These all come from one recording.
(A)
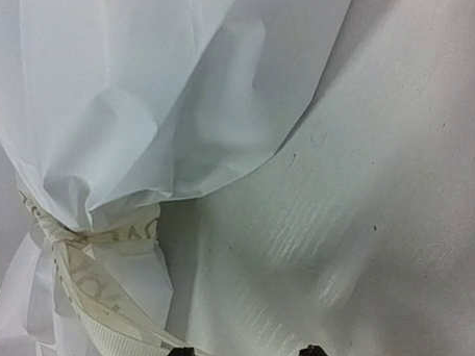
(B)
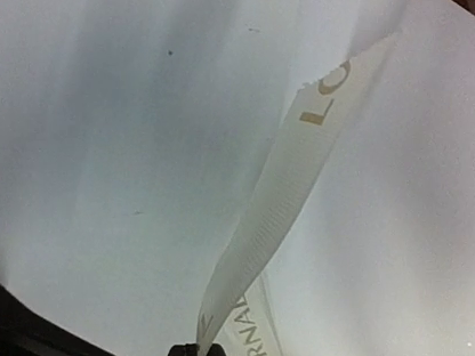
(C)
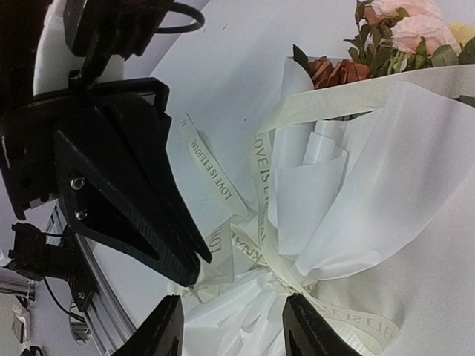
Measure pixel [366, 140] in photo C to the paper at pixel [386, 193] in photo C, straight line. 53mm
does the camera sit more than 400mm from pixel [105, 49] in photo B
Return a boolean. false
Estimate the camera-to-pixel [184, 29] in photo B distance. 252mm
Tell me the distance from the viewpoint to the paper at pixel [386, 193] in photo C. 126mm
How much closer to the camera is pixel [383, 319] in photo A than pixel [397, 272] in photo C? 76mm
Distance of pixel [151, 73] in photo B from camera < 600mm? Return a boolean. true
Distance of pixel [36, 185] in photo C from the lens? 101mm
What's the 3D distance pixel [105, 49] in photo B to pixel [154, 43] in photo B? 53mm
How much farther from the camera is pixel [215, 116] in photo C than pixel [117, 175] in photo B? 75mm
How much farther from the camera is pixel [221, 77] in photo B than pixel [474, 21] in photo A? 151mm
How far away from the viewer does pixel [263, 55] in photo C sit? 362mm
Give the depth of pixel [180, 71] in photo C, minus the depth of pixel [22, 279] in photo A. 344mm
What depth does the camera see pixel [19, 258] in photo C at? 296mm
